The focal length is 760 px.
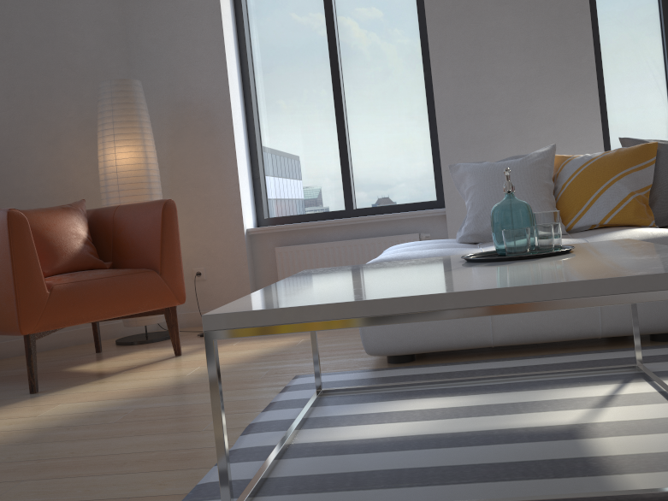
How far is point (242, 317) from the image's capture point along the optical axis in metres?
1.54

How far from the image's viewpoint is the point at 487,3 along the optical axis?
15.1ft

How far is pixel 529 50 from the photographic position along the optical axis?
4.59m

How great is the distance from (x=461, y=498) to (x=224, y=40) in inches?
154

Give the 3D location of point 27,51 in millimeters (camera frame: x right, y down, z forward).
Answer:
(-1840, -1198, 4613)

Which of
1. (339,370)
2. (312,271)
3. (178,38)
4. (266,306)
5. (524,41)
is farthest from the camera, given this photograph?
(178,38)

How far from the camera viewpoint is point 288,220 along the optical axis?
5229 millimetres

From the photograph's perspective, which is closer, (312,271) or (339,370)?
(312,271)

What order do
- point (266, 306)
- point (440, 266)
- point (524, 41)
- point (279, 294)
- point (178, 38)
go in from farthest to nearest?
point (178, 38), point (524, 41), point (440, 266), point (279, 294), point (266, 306)

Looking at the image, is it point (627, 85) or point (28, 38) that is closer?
point (28, 38)

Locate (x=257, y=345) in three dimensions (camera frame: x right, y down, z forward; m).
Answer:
(-0.39, 0.49, 3.94)

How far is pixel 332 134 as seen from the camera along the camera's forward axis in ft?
17.3

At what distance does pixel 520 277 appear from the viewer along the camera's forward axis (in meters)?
1.60

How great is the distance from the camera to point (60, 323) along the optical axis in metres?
3.38

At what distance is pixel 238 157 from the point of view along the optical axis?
494cm

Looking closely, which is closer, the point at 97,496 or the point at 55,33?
the point at 97,496

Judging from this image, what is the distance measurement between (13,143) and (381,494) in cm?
372

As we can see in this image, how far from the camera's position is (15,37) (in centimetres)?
458

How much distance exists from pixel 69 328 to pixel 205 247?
0.95 meters

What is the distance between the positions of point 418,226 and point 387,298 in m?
3.46

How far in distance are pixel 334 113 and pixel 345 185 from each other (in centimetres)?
53

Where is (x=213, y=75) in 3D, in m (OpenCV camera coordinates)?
(-0.78, -1.13, 4.90)

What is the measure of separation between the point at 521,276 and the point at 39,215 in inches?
112
